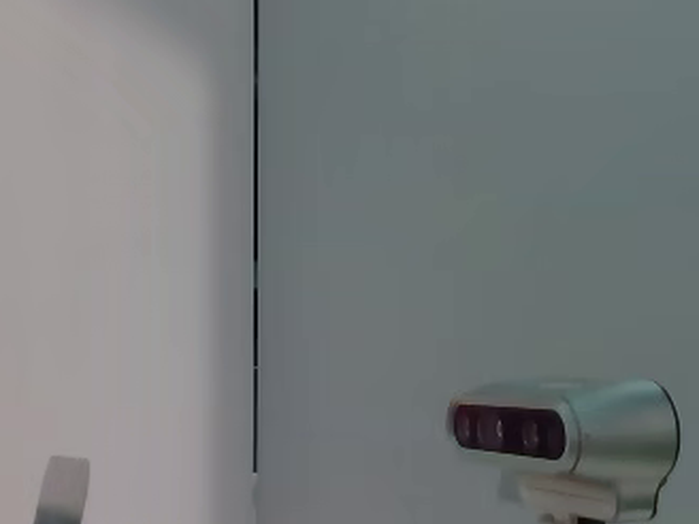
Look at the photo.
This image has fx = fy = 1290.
**Question:** Give an estimate of the distance between the surface at (359, 309) and the surface at (478, 99).
Options: 17.7 cm | 10.7 cm
**Answer:** 17.7 cm

**Question:** Checking: how far is the surface at (22, 341) from my camera right now?
Options: 23.6 cm | 41.3 cm | 72.4 cm | 126.8 cm
**Answer:** 72.4 cm

**Question:** If I'm looking through this camera, how far away is the surface at (478, 99)?
Options: 198.3 cm | 417.2 cm | 44.8 cm | 94.3 cm
**Answer:** 94.3 cm

**Question:** Now find how far the surface at (318, 137) is from the surface at (514, 495).
Options: 16.1 cm | 8.5 cm | 30.6 cm
**Answer:** 30.6 cm

**Question:** Give me the depth of the surface at (318, 137).
Options: 50.8 cm | 26.1 cm | 98.7 cm | 13.5 cm
**Answer:** 98.7 cm

**Question:** Along the viewing direction, how far away is the surface at (514, 495)?
Options: 87.8 cm | 51.5 cm
**Answer:** 87.8 cm

**Question:** Distance to the surface at (359, 309) exceeds distance to the surface at (82, 64) by how much?
Options: 24.1 cm | 14.6 cm
**Answer:** 14.6 cm

**Question:** What distance is the surface at (557, 192) from the camera at?
Options: 177.1 cm | 90.7 cm
**Answer:** 90.7 cm

